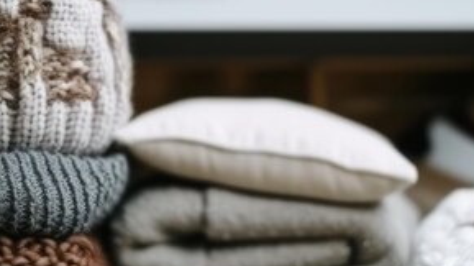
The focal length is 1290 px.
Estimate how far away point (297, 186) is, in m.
1.347
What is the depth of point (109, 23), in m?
1.240
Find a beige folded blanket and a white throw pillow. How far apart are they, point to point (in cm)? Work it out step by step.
Beige folded blanket: at (253, 238), depth ≈ 136.7 cm
White throw pillow: at (269, 148), depth ≈ 135.2 cm
Difference in the image plane ≈ 9.6 cm
Depth difference = 136.7 - 135.2 = 1.5 cm
Total distance = √(difference in the image plane² + depth difference²) = √(9.6² + 1.5²) = 9.7 cm
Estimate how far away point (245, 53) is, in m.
1.952
